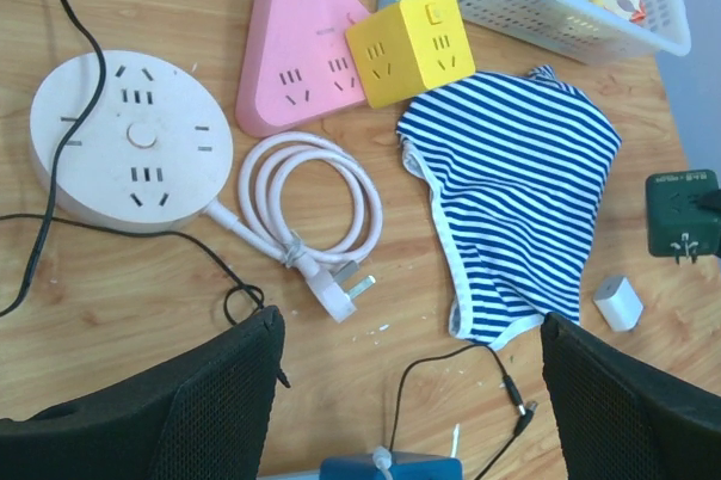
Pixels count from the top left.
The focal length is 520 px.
[request] What forward advance puts the fingertips level with the yellow cube in cm?
[reply] 23.4
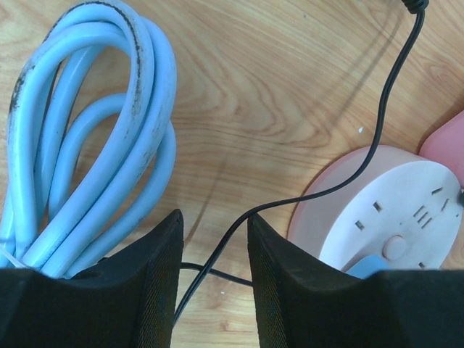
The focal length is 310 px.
[request] What forward advance puts the fingertips level with the socket located at (391, 217) in cm?
[reply] 0.7
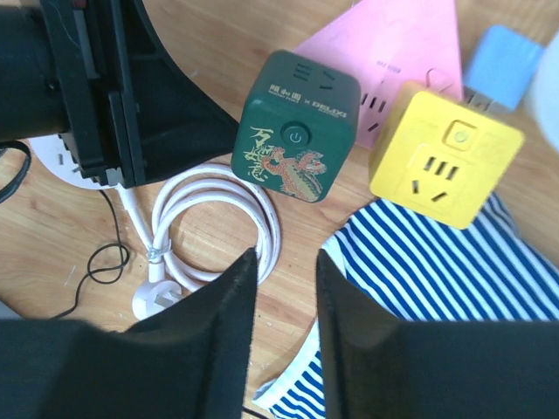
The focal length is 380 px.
[request] What forward advance puts the fingertips level with the green cube in cm?
[reply] 6.3
